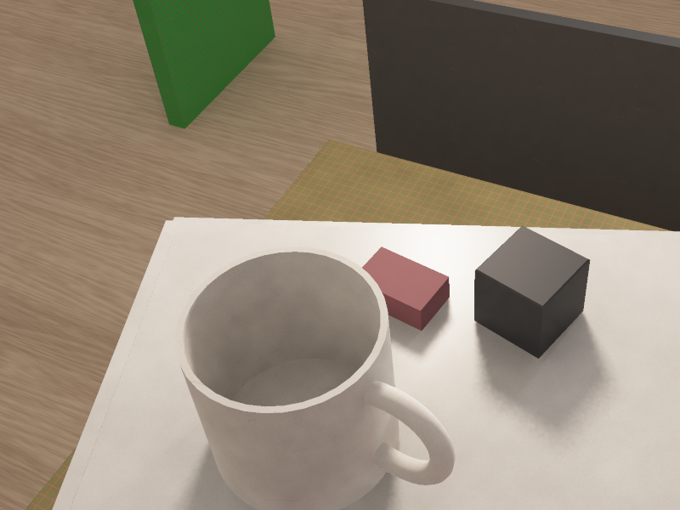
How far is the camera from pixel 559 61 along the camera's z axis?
125.6cm

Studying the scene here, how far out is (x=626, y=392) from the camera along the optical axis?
42.5 cm

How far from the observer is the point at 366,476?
393 mm

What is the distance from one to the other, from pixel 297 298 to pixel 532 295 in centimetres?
10.7

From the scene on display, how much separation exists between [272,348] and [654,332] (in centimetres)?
18.5

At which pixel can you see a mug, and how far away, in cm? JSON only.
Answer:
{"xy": [294, 355], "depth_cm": 45.0}

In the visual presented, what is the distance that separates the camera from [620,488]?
39.1cm

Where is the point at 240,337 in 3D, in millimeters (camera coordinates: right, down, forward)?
(-46, 38, 424)

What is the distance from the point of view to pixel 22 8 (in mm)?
3419

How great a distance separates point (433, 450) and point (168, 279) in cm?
21.1

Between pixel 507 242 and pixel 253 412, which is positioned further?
pixel 507 242

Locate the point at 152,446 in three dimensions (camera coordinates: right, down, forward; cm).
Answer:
(-8.8, 9.0, 43.0)

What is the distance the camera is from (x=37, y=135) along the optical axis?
285.6 cm

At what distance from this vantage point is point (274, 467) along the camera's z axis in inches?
14.50

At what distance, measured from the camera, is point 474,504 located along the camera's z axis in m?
0.393

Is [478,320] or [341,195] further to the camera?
[341,195]

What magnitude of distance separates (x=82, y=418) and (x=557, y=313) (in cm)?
182.3

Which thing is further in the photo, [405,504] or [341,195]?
[341,195]
